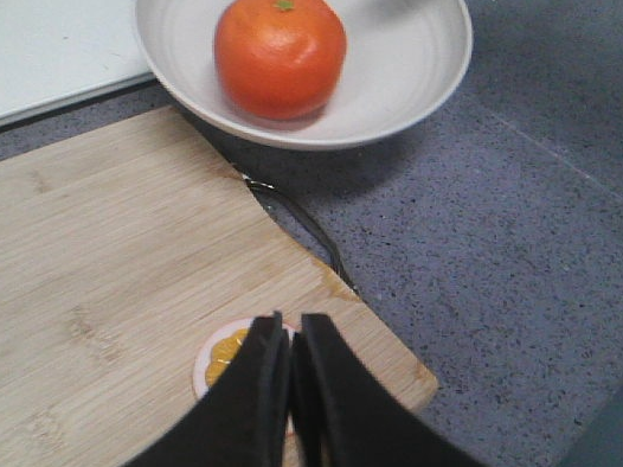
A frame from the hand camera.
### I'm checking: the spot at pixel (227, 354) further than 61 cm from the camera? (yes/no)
no

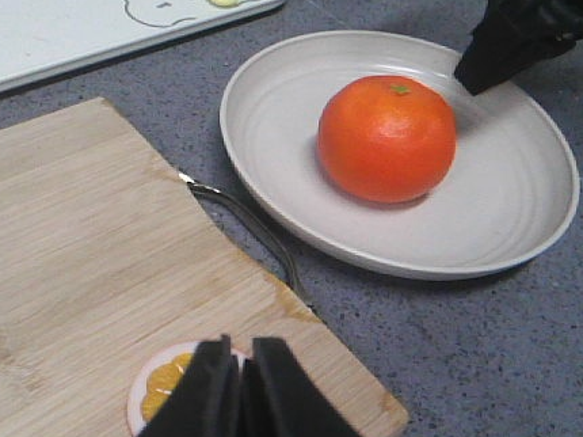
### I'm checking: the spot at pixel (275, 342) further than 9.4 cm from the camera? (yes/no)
yes

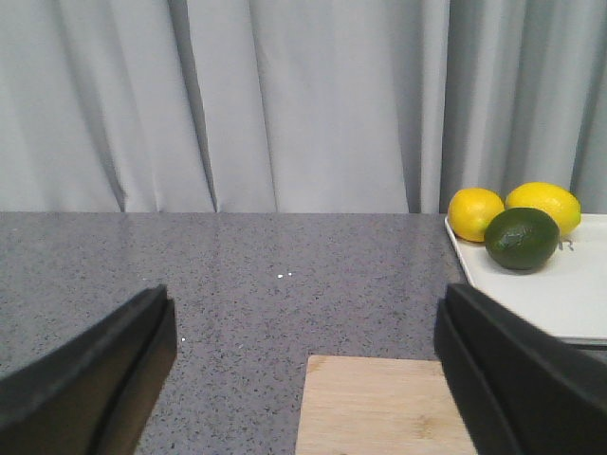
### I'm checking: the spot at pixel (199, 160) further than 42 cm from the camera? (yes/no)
yes

